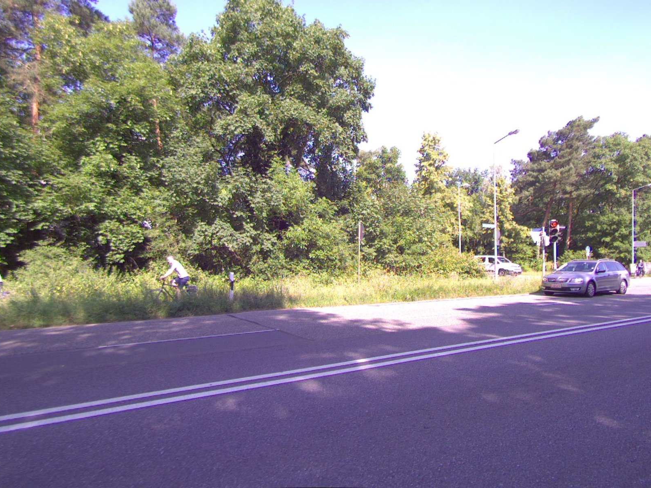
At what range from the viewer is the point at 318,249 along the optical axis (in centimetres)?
1823

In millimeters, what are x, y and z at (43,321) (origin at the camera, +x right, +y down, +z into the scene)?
(-6229, 1637, 8798)

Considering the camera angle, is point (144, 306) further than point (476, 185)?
No

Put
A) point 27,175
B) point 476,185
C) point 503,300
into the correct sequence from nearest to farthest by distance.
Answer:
point 503,300 → point 27,175 → point 476,185

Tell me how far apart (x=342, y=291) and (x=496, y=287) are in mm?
7526

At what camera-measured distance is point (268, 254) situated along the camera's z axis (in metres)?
17.5

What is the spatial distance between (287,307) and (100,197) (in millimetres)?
9536

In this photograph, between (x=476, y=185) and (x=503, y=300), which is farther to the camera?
(x=476, y=185)

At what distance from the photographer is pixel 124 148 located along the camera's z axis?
17.8 meters

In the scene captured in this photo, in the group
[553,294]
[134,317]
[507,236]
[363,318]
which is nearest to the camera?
[363,318]

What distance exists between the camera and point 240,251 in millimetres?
18103

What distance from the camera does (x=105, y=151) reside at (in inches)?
631

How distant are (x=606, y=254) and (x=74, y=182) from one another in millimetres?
48553

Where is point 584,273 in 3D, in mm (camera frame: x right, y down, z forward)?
(10227, 1102, 15907)

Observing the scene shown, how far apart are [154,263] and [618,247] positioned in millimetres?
46255

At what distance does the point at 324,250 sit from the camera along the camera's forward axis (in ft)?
59.7

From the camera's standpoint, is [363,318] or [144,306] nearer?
[363,318]

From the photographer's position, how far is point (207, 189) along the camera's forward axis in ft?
52.2

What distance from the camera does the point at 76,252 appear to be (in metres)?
15.2

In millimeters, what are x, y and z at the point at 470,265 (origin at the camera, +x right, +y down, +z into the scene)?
(8482, 1213, 23483)

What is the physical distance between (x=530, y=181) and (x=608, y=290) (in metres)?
37.5

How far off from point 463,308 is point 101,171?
14771 millimetres

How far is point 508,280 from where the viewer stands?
18.0m
